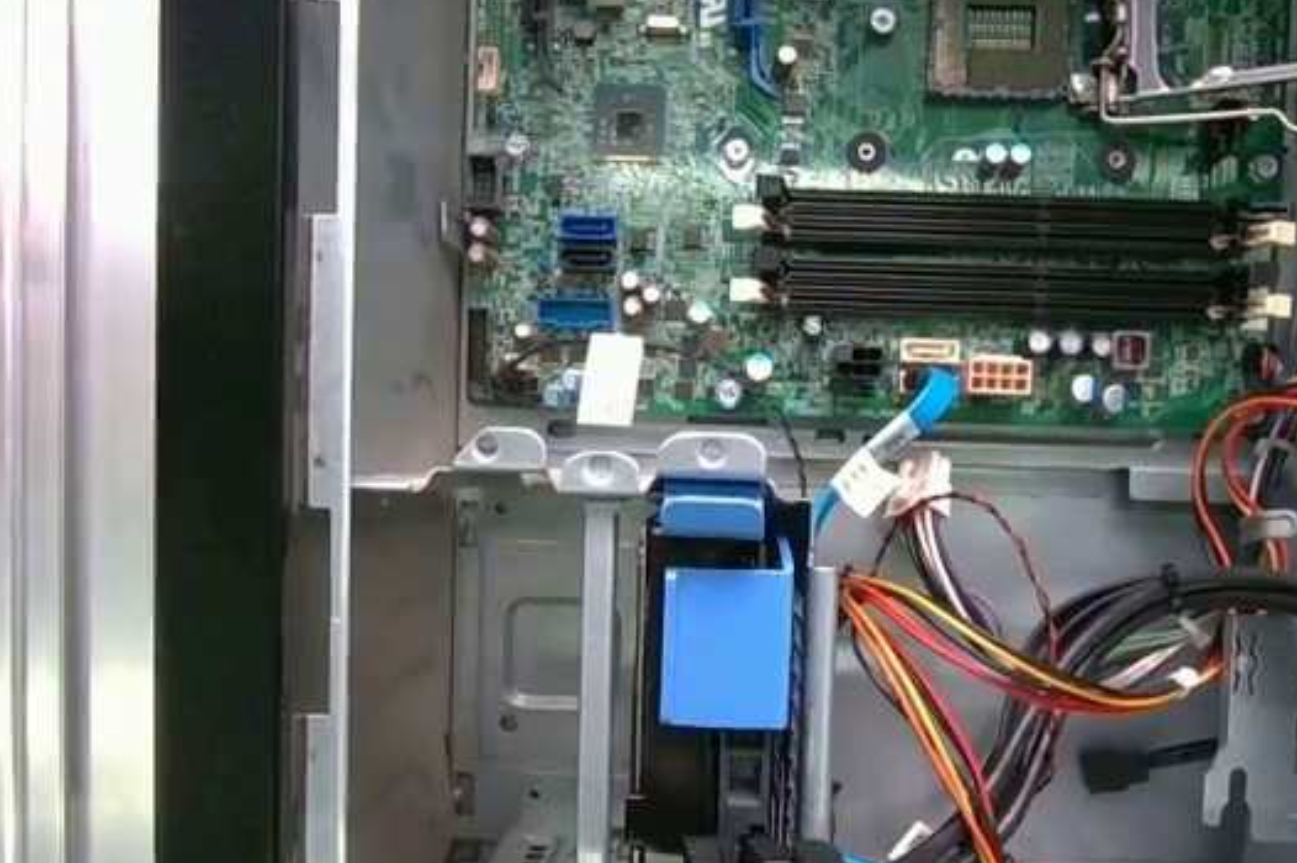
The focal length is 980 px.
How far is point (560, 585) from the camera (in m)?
0.317
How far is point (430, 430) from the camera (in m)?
0.275
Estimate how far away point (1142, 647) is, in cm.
27.5
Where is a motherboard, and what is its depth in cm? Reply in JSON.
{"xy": [802, 146], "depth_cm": 29.6}
